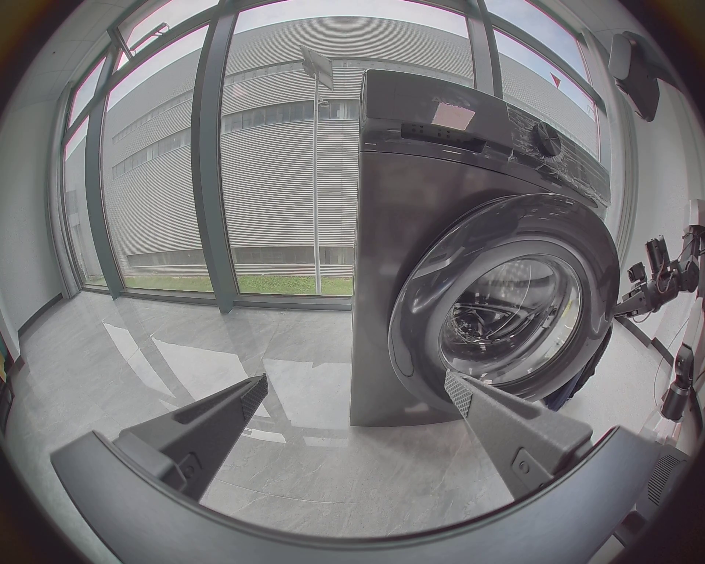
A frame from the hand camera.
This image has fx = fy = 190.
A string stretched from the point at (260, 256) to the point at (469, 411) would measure 1.177 m.
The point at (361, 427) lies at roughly 0.526 m from the camera.
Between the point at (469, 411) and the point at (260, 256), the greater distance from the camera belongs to the point at (260, 256).
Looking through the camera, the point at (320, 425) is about 0.527 m away.
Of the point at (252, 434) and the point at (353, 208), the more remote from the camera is the point at (353, 208).
